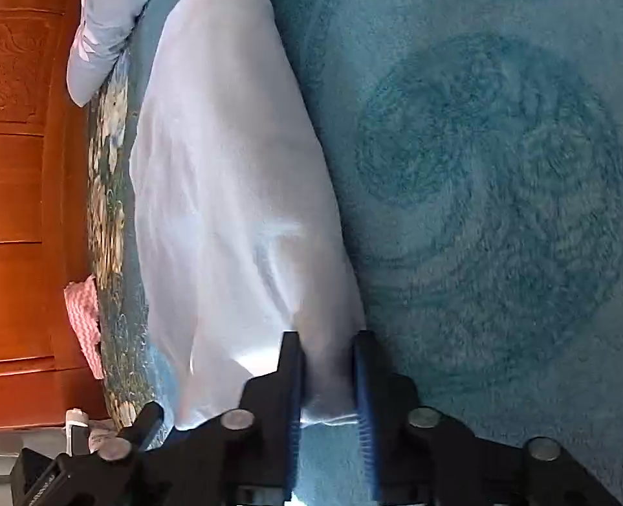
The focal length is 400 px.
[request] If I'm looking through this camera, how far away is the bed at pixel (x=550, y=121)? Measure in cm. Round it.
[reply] 7
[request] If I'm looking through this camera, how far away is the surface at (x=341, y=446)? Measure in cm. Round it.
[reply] 15
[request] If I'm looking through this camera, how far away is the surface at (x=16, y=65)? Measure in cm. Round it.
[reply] 72
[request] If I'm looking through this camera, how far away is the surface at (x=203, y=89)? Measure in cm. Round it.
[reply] 16
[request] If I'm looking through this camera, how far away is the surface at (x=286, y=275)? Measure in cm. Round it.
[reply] 13
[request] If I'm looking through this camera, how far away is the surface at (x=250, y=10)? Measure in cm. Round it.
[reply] 16
